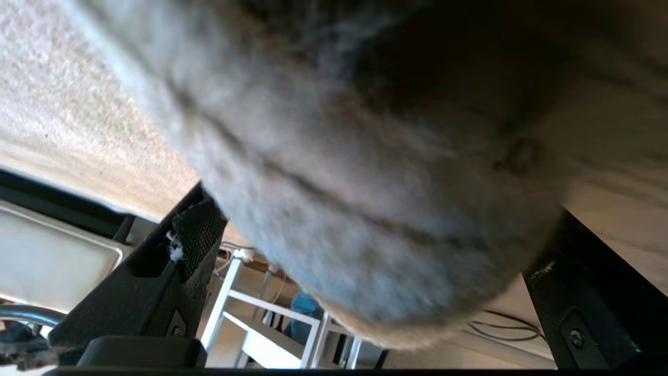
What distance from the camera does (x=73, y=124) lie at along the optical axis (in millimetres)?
250

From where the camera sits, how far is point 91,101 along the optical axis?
0.644ft

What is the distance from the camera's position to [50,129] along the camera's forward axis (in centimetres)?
28.1

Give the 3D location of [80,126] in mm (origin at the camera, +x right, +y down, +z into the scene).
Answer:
(-190, -49, 251)

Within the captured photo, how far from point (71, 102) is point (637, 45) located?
0.267m

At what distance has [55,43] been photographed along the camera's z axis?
0.142 meters

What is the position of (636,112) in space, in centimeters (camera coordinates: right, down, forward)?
(8.1, -2.1, 9.0)

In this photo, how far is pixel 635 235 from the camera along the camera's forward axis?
0.544ft

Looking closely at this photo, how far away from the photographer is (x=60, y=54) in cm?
15.1

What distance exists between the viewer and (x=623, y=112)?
9.1cm

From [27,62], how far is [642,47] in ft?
0.794

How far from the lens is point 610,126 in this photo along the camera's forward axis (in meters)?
0.097

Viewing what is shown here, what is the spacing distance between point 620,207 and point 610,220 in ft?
0.050

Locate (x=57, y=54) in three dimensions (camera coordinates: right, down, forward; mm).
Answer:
(-125, -62, 152)

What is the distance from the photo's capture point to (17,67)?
17.8cm
